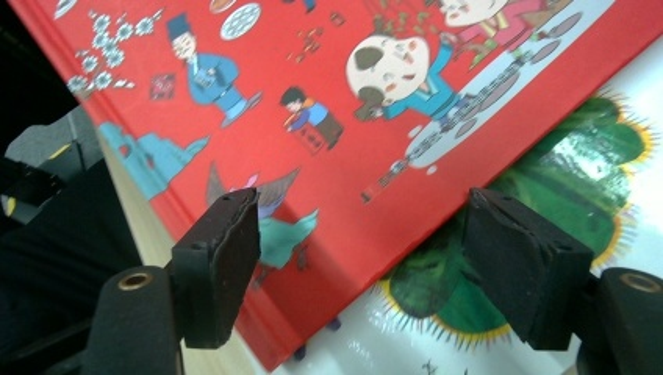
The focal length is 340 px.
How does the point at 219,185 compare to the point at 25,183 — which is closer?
the point at 219,185

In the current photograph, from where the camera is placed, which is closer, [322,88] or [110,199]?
[322,88]

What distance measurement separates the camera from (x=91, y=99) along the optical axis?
0.442 ft

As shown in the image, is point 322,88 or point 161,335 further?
point 322,88

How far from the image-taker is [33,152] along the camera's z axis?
1.397 m

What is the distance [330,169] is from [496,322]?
0.211 ft

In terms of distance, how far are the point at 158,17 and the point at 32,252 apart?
22.5 centimetres

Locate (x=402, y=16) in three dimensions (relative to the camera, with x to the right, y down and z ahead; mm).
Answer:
(23, -55, 109)

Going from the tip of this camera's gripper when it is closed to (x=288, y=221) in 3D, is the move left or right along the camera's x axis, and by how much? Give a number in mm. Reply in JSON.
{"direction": "left", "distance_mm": 21}

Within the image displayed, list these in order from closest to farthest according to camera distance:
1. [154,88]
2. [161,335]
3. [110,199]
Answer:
[161,335] < [154,88] < [110,199]

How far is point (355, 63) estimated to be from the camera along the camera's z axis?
0.104 m

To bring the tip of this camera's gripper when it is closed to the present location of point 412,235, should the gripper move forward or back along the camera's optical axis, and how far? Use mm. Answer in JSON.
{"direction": "back", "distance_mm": 24}

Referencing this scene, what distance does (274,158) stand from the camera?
0.333 ft

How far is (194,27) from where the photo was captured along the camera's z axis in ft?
0.426

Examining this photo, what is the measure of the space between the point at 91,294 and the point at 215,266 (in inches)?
9.30

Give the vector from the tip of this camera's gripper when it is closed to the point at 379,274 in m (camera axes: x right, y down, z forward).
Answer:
(0.004, 0.017, -0.021)

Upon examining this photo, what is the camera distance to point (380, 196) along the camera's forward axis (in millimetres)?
92

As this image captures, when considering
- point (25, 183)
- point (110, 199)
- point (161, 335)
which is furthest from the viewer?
point (25, 183)

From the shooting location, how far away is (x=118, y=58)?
13.9cm

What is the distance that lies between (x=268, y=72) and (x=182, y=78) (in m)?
0.035

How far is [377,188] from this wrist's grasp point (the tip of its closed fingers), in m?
0.021

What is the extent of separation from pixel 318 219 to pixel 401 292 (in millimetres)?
38

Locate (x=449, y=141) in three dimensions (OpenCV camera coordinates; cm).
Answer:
(3.2, -1.2, 9.2)

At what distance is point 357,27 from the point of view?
0.351 feet

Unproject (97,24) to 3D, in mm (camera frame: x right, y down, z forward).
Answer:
(-111, -77, 160)

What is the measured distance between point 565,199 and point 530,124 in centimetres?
2.9

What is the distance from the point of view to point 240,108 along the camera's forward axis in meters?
0.110
